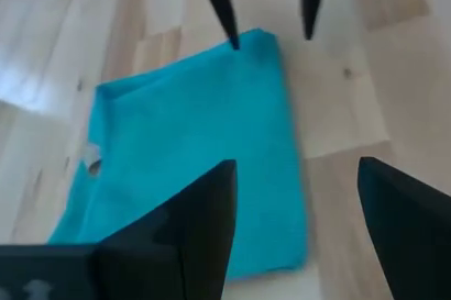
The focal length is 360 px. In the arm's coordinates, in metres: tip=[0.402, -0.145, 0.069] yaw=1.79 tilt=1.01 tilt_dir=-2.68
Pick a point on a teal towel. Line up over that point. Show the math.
Teal towel: pixel (185, 115)
Going straight down, the gripper lands at: (342, 240)
Gap right in the image: about -0.095 m
Gap up in the image: about 0.090 m
Image right, in the arm's axes = (cos(yaw), sin(yaw)) = (cos(1.79), sin(1.79)) = (-0.217, 0.976)
Image up, in the arm's axes = (-sin(yaw), cos(yaw)) = (-0.976, -0.217)
Move = gap right * image right + gap up * image up = -0.095 * (-0.217, 0.976) + 0.090 * (-0.976, -0.217) = (-0.067, -0.112) m
New position = tip + move = (0.402, -0.145) + (-0.067, -0.112) = (0.335, -0.257) m
Length of the move = sqrt((-0.067)^2 + (-0.112)^2) = 0.131 m
Lined up to begin with (within 0.02 m)? 0.131 >= 0.02, so no
